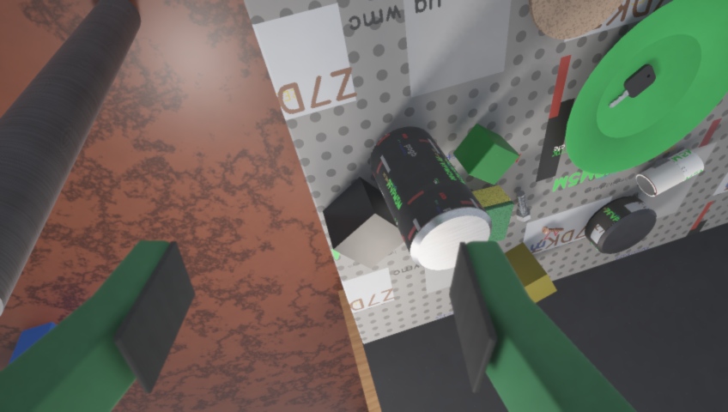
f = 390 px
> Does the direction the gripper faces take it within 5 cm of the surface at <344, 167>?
No.
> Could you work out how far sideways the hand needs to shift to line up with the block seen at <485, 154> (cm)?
Right by 12.5 cm.
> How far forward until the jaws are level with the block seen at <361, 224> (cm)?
20.0 cm.
